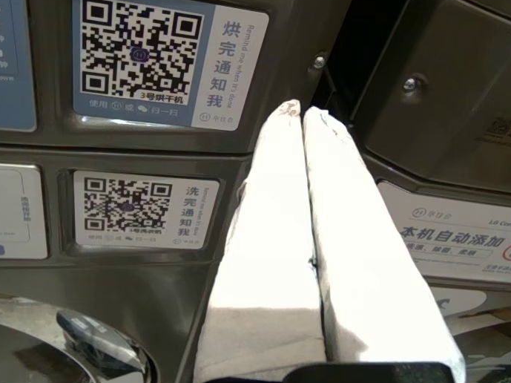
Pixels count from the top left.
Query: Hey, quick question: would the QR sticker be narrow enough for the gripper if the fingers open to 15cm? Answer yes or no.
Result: yes
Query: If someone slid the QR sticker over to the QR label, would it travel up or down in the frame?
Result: down
